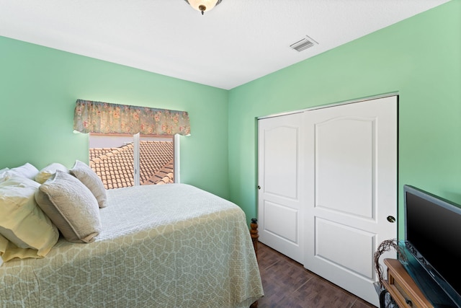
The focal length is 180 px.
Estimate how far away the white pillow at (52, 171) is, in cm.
144.4
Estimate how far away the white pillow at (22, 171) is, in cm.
156.2
